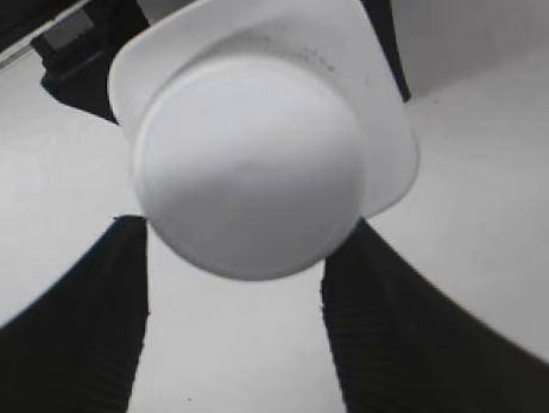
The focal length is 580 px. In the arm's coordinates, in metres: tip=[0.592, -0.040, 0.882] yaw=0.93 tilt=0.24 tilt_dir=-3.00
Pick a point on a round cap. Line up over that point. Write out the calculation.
Round cap: pixel (246, 166)
Spot straight below the gripper: (235, 254)
Gap right in the picture ≈ 0.005 m
Gap up in the picture ≈ 0.025 m
Picture right, in the arm's axes = (cos(yaw), sin(yaw)) = (cos(0.93), sin(0.93)) = (0.598, 0.802)
Picture up, in the arm's axes = (-sin(yaw), cos(yaw)) = (-0.802, 0.598)
Move = gap right * picture right + gap up * picture up = 0.005 * (0.598, 0.802) + 0.025 * (-0.802, 0.598) = (-0.017, 0.019) m
Target = tip + move = (0.592, -0.040) + (-0.017, 0.019) = (0.575, -0.021) m
Distance to move = sqrt((-0.017)^2 + 0.019^2) = 0.025 m
Already lined up (within 0.02 m)? 0.025 >= 0.02, so no
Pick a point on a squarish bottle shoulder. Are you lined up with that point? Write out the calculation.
Squarish bottle shoulder: pixel (363, 72)
Spot straight below the gripper: (235, 254)
Gap right in the picture ≈ 0.025 m
Gap up in the picture ≈ 0.037 m
Picture right, in the arm's axes = (cos(yaw), sin(yaw)) = (cos(0.93), sin(0.93)) = (0.598, 0.802)
Picture up, in the arm's axes = (-sin(yaw), cos(yaw)) = (-0.802, 0.598)
Move = gap right * picture right + gap up * picture up = 0.025 * (0.598, 0.802) + 0.037 * (-0.802, 0.598) = (-0.015, 0.042) m
Target = tip + move = (0.592, -0.040) + (-0.015, 0.042) = (0.577, 0.002) m
Distance to move = sqrt((-0.015)^2 + 0.042^2) = 0.045 m
Lined up (within 0.02 m)? 0.045 >= 0.02, so no
